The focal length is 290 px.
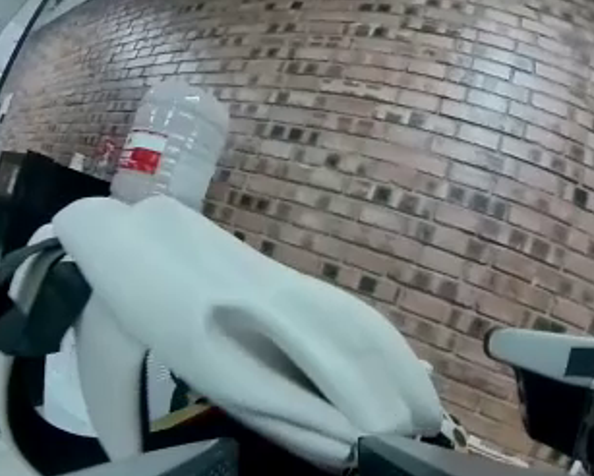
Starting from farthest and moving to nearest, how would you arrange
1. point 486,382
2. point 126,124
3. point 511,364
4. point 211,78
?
point 126,124 > point 211,78 > point 486,382 > point 511,364

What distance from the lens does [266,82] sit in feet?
3.20

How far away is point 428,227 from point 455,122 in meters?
0.31

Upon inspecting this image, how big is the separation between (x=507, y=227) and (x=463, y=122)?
30.7 centimetres

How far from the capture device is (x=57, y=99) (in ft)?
5.09

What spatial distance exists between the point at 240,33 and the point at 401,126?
748 millimetres

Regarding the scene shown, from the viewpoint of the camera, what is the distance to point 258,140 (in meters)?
0.94

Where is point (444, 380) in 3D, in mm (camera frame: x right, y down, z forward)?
(383, 350, 641)

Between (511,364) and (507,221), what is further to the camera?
(507,221)

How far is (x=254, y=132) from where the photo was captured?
3.123 ft

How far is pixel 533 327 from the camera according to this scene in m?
0.59

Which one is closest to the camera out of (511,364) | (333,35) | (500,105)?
(511,364)

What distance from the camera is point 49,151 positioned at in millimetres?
1468

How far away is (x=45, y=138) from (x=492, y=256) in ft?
7.73

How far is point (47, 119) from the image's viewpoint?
1562 millimetres

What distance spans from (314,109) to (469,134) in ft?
1.47

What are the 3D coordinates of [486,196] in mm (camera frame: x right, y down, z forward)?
(484, -123, 691)

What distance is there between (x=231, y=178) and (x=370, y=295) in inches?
22.45

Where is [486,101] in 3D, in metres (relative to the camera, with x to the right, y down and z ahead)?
(0.521, -0.401, 0.730)

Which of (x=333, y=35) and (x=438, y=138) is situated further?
(x=333, y=35)

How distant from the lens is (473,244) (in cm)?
68.3

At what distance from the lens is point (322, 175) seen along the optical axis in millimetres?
849

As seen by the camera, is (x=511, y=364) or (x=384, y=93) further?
(x=384, y=93)
